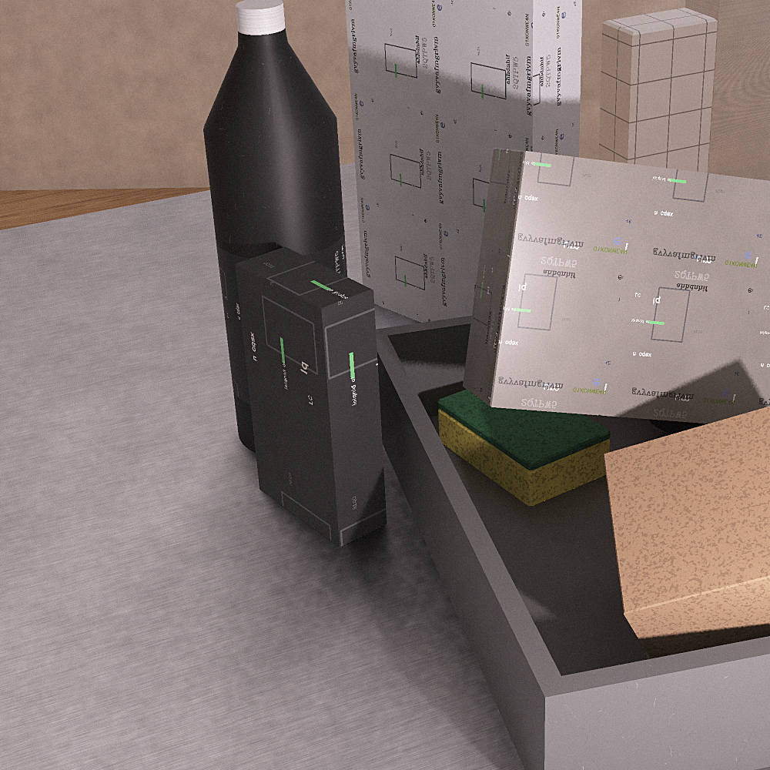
Seen from the camera, of point [145, 764] and the box at pixel [314, 392] the further one is the box at pixel [314, 392].
The distance from the sponge at pixel [524, 446] to the box at pixel [314, 392] is 0.156 m.
In this image, the depth of the sponge at pixel [524, 446] is roughly 0.918 m.
Point [520, 485] sits 0.915 m from the camera.
The camera sees point [502, 209] at a depth of 0.822 m.
Measured from the camera, the farther of point [500, 567] and point [333, 204] is point [333, 204].
Comparing point [235, 424] with point [582, 316], the object at greater depth is point [235, 424].
